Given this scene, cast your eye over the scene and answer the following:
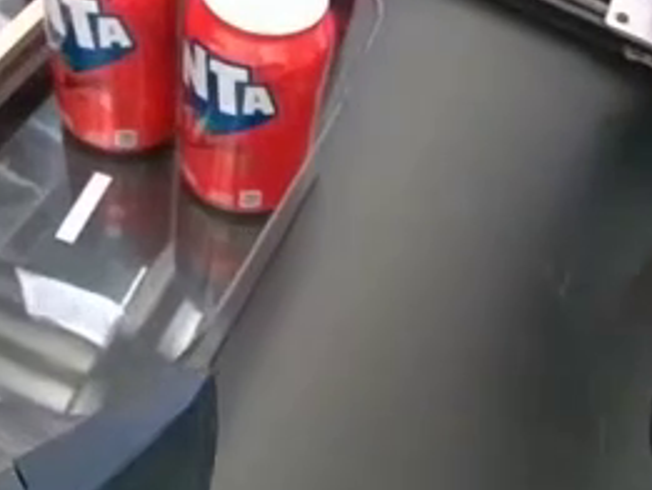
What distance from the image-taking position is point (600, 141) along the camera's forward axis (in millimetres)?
510

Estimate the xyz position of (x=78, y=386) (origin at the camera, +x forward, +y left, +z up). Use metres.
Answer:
(0.366, 0.111, -0.064)

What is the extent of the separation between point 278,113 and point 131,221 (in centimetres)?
10.8

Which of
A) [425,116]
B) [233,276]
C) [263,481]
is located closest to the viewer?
[263,481]

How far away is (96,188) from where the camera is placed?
42.6 centimetres

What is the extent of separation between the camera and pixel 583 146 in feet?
1.66

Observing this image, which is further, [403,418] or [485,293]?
[485,293]

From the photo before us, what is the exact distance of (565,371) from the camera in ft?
1.35

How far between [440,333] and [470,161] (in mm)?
121

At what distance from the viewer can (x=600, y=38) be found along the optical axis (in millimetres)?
556

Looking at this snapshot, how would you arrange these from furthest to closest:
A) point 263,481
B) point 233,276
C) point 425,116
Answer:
point 425,116, point 233,276, point 263,481

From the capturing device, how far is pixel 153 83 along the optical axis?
395mm

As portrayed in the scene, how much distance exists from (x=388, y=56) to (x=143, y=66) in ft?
0.62

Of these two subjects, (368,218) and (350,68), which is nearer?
(368,218)

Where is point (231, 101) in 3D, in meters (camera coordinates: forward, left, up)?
(0.353, 0.040, 0.062)

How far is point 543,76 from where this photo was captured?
53.3 centimetres

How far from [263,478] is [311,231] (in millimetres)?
137

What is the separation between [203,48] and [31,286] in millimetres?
144

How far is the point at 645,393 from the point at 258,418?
0.20m

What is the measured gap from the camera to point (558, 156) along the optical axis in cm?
49.7

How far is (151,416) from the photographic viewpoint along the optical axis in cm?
8.9

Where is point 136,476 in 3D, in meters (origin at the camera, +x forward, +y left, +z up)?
(0.078, 0.018, -0.022)
